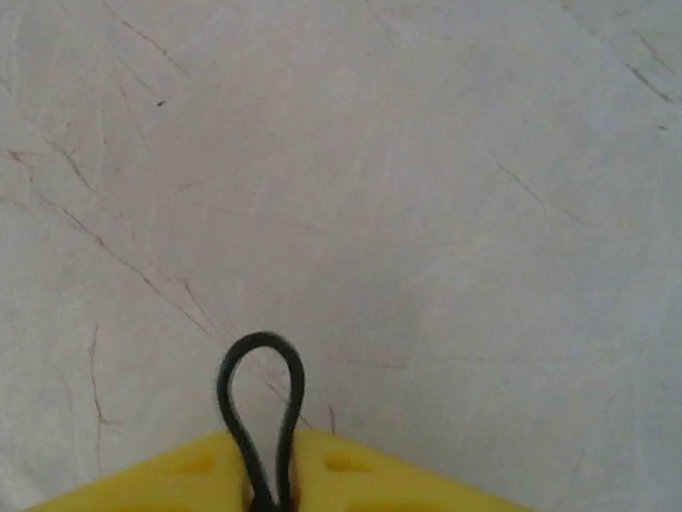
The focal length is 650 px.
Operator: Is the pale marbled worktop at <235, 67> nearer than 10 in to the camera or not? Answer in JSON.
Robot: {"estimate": true}
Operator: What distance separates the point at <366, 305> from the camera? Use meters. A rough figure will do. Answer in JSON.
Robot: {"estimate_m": 0.11}
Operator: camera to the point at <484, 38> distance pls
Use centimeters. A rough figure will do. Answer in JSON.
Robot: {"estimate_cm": 11}
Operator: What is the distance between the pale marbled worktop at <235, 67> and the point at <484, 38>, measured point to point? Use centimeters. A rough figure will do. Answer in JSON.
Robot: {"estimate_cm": 4}
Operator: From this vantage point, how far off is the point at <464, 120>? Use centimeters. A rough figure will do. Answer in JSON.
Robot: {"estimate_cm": 11}
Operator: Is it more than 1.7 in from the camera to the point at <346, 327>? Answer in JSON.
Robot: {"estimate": true}
